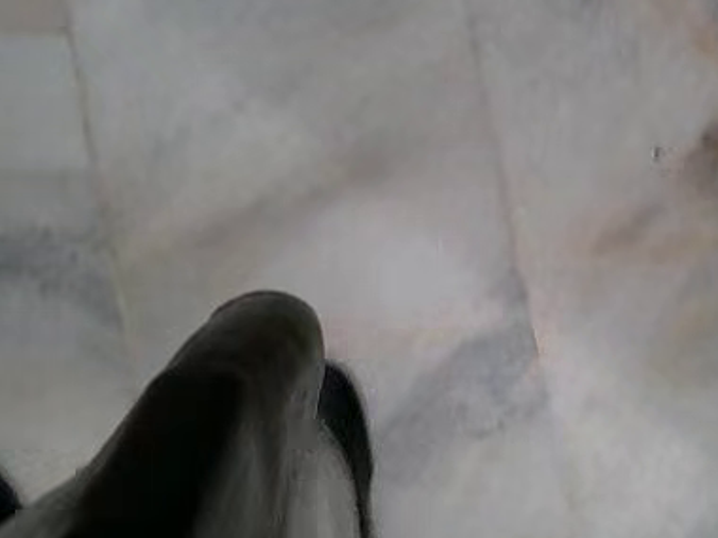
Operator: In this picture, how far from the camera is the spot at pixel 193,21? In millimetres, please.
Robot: Its depth is about 636 millimetres.
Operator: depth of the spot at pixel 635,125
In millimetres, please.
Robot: Looks like 624 millimetres.
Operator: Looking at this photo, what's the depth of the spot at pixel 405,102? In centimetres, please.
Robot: I'd estimate 62.9 centimetres.
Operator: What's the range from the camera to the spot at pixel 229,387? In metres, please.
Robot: 0.075 metres or so.
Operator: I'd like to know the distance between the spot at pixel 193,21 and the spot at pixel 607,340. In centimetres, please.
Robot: The distance is about 42.2 centimetres.
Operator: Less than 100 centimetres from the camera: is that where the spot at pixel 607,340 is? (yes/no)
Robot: yes
